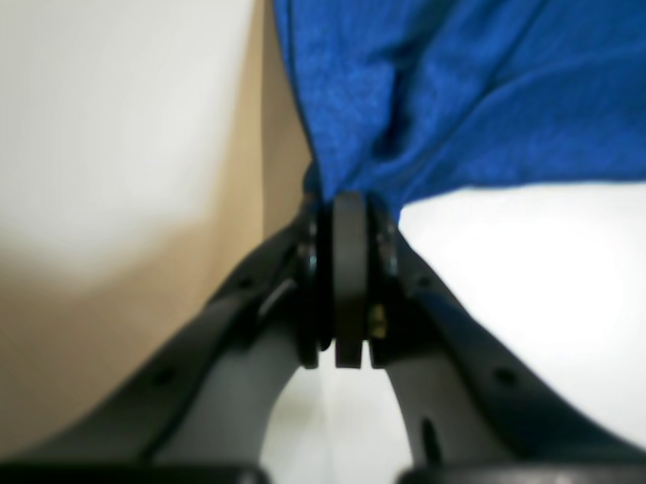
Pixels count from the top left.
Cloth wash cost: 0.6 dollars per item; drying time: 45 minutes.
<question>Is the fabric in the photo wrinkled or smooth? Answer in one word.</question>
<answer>Wrinkled</answer>
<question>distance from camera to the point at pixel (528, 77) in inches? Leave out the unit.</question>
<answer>6.0</answer>
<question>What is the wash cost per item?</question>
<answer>0.6 dollars</answer>
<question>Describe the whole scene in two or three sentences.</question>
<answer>A dark two-fingered gripper reaches in from the bottom of the view and meets a piece of blue fabric. The fabric spreads up and to the right over a bright white surface. The left side shows blurry pale and tan areas.</answer>
